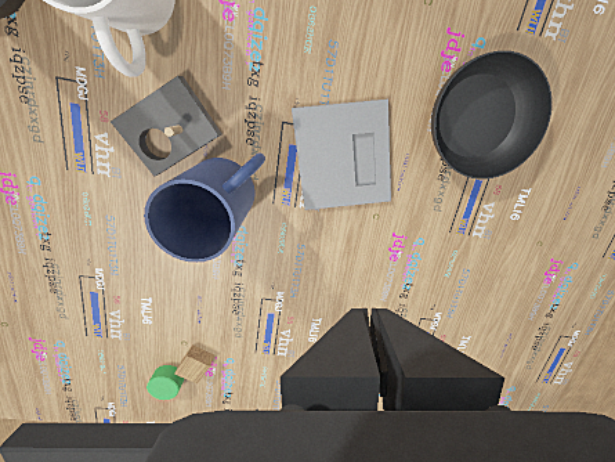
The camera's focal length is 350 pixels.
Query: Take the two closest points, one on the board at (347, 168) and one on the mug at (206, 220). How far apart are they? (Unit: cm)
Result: 4.1 centimetres.
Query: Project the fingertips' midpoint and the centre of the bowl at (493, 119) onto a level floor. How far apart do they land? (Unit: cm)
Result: 16.0 centimetres.
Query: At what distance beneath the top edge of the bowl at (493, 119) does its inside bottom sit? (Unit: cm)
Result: 3.5 centimetres.
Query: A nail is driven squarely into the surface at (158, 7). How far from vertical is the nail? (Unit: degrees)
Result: 90 degrees.
